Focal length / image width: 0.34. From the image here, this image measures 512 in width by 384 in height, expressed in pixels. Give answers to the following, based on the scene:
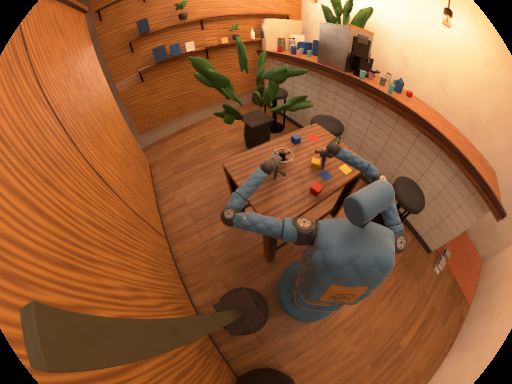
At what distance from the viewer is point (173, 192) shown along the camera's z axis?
205.9cm

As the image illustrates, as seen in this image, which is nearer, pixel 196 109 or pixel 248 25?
pixel 248 25

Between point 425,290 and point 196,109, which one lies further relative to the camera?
point 196,109

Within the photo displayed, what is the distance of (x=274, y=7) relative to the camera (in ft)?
5.810

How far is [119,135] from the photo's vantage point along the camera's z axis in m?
1.379

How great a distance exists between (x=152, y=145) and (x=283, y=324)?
3292 millimetres

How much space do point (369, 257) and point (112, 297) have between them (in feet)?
3.420

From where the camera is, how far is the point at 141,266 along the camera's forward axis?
859mm

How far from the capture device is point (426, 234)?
50.81 inches

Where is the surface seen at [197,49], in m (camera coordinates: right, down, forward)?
(-0.839, -2.044, 1.822)

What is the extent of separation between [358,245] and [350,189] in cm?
90.1

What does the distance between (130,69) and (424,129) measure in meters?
3.460

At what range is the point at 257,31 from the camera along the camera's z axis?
2.064 meters

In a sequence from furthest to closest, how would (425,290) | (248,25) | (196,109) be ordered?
(196,109) > (248,25) > (425,290)

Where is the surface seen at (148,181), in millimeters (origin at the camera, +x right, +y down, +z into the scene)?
(-1361, -133, 1924)

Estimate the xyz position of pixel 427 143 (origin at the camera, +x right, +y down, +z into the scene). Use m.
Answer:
(1.567, -0.443, 1.002)

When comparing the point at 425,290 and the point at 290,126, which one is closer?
the point at 425,290

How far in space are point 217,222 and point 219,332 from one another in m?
1.103

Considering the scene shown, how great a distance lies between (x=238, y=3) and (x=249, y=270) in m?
3.602

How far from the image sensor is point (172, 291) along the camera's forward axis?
106.2 centimetres

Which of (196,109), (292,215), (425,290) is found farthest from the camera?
(196,109)

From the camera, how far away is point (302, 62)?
171.6cm

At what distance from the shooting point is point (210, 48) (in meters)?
1.985
